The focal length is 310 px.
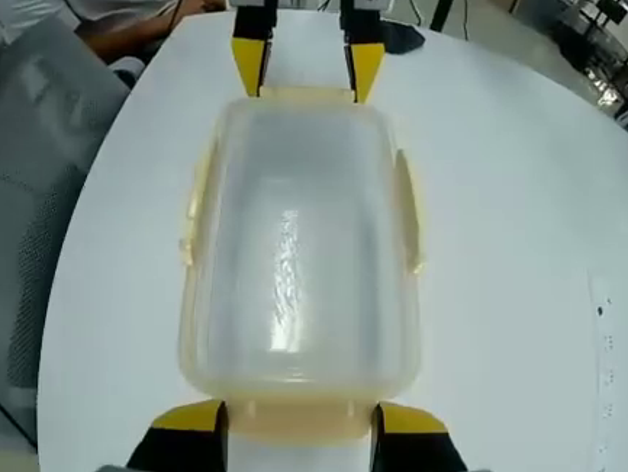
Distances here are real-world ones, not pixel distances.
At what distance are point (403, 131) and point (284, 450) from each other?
31.2cm

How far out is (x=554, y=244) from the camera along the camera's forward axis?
0.870 ft

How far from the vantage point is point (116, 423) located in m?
0.163

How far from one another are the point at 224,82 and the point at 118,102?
5.60 inches

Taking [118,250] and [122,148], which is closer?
[118,250]

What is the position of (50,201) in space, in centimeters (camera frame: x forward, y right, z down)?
(23.3, -27.7, -4.2)

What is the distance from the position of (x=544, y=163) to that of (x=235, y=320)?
41.7 centimetres

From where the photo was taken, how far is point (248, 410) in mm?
105

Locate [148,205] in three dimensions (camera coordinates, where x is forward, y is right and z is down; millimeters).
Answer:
(242, -146, -29)

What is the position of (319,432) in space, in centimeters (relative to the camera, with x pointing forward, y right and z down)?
(10.5, 0.3, 7.9)

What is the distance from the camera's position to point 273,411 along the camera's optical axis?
10.6 cm

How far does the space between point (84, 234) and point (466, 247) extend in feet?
1.144

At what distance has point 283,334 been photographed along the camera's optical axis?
167mm

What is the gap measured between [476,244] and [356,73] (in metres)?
0.182

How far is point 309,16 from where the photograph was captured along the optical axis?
409mm

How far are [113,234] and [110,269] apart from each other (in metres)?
0.033

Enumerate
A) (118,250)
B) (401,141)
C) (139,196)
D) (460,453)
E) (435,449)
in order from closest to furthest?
1. (435,449)
2. (460,453)
3. (118,250)
4. (139,196)
5. (401,141)

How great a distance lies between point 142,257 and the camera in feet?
0.727

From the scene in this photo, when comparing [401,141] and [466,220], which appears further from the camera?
[401,141]

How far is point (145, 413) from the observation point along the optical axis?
0.562 ft

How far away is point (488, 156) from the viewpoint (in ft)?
0.999

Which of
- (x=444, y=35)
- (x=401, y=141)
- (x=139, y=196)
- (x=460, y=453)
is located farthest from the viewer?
(x=444, y=35)

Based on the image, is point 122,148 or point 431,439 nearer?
point 431,439
